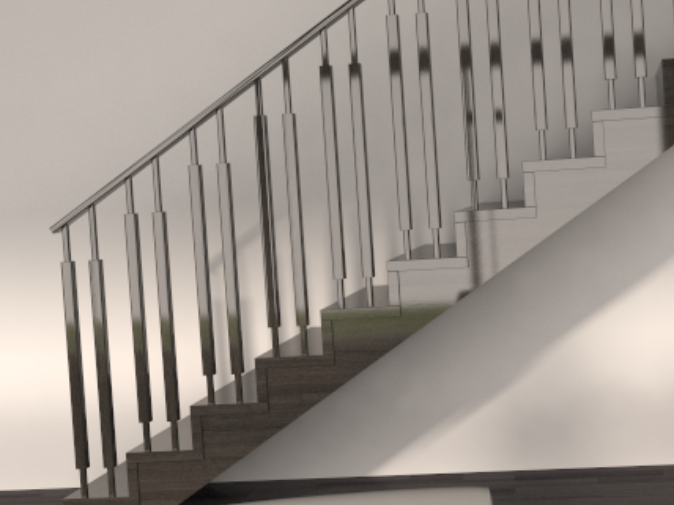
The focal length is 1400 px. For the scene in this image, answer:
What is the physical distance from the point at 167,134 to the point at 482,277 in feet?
6.38

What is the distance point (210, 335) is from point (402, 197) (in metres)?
0.94

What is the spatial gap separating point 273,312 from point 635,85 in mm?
1961

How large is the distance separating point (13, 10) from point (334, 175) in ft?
7.02

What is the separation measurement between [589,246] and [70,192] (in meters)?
2.45

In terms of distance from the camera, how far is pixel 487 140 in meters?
6.30

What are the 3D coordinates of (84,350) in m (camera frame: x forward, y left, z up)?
(6.76, 1.18, -0.46)

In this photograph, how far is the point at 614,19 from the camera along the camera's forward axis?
615 centimetres

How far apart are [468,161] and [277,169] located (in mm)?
1404

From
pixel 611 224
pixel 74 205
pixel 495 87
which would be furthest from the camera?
pixel 74 205

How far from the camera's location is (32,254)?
6.78m

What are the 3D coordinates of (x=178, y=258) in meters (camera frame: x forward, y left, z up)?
(6.64, 0.73, -0.03)

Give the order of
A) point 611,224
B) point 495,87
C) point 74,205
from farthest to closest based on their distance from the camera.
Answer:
point 74,205
point 611,224
point 495,87

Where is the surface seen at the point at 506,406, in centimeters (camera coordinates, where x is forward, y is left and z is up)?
(637, -78, -71)

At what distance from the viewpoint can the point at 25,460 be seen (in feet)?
22.5

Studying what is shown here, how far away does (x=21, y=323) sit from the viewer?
22.4ft

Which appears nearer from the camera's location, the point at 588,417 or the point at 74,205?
the point at 588,417

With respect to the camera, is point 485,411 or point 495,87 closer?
point 495,87

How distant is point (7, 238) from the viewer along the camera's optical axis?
6802 mm

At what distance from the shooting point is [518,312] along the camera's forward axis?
20.8ft

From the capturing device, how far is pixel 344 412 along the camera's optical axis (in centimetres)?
653

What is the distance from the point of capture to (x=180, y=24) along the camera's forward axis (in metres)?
6.56

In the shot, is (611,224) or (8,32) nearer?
(611,224)
